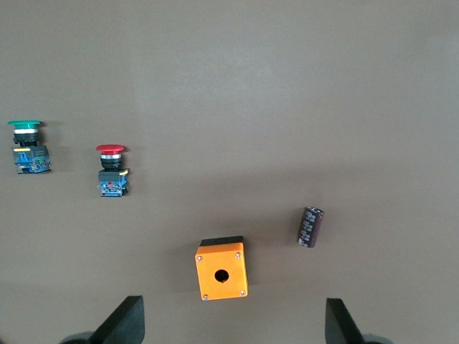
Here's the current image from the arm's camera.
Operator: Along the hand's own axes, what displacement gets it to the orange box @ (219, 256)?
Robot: It's 4.4 cm left, 7.0 cm down and 29.8 cm forward.
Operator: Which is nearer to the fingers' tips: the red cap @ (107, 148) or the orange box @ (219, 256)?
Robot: The orange box is nearest.
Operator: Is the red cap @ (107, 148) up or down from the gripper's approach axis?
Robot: In the gripper's own frame, pointing straight at the red cap @ (107, 148) requires the gripper to move up.
